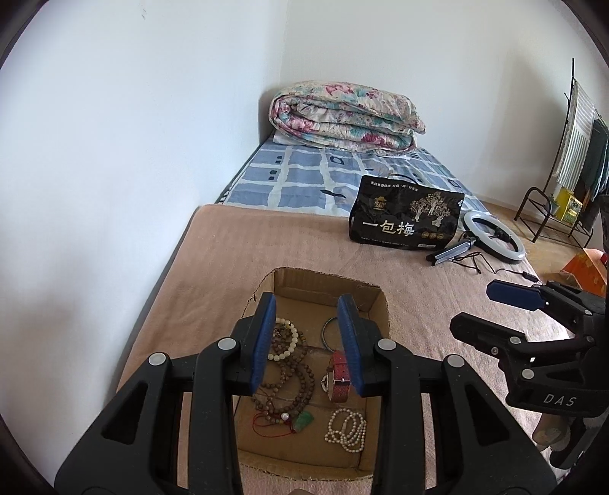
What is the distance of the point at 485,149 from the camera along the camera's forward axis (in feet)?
4.483

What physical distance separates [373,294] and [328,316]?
0.075 metres

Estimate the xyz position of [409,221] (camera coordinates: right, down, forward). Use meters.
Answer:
(0.212, -0.037, 0.447)

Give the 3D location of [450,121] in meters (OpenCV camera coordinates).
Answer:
(1.036, -0.850, 1.293)

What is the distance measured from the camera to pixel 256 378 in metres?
0.070

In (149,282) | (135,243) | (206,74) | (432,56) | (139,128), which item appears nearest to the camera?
(139,128)

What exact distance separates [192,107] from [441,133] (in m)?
1.630

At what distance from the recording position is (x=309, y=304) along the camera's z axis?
1.162 feet

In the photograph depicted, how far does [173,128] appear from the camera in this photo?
347 mm

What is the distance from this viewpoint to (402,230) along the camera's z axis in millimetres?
452

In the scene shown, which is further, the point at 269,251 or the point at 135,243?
the point at 269,251

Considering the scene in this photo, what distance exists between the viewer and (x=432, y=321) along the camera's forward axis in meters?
0.342

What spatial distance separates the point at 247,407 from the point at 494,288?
0.941 ft

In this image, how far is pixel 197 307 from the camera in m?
0.327

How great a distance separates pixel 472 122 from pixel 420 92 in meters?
0.500

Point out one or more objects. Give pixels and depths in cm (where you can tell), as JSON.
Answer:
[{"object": "pale green bead bracelet", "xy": [286, 339]}, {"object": "red-strap watch", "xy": [340, 375], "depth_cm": 21.7}, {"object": "rack", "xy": [548, 213]}, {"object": "shallow cardboard box", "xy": [375, 301], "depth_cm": 33.1}, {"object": "black snack bag", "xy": [405, 222], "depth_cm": 44.7}, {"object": "folded floral quilt", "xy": [343, 114], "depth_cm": 94.4}]

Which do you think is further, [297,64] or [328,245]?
[297,64]

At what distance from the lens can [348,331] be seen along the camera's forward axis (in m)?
0.087
